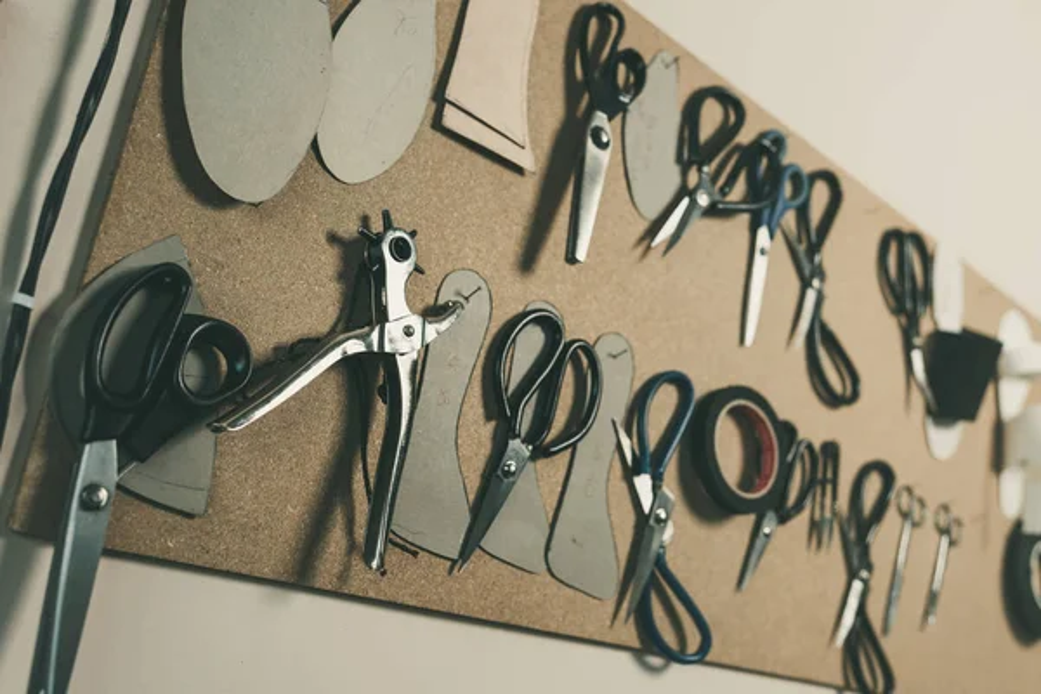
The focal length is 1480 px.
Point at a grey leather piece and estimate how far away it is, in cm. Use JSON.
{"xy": [441, 420], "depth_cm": 96.0}
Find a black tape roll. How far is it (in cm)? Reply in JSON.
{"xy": [764, 438], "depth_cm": 117.6}
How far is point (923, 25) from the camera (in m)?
1.522
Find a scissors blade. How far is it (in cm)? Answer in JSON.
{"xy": [590, 184], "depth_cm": 103.4}
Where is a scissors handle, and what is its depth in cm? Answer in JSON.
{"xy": [146, 363], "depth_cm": 81.0}
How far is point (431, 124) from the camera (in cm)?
97.6
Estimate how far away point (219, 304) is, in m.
0.877
